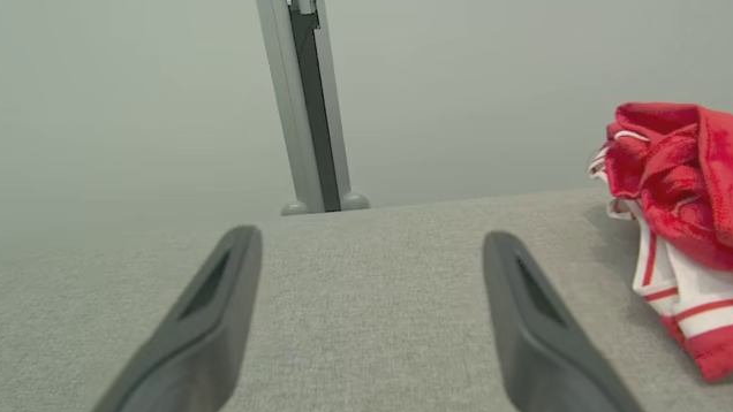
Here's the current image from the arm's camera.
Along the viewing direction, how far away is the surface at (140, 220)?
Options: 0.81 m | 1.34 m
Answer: 0.81 m
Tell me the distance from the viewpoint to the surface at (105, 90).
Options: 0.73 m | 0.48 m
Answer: 0.73 m
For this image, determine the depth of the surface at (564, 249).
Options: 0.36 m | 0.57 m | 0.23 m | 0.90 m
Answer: 0.36 m
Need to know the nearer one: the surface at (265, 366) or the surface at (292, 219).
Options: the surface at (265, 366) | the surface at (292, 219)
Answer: the surface at (265, 366)
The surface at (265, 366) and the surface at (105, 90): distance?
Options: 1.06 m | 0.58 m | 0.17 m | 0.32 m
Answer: 0.58 m
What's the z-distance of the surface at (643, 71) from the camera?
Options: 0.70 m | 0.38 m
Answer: 0.70 m
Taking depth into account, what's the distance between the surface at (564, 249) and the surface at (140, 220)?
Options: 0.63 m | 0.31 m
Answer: 0.63 m
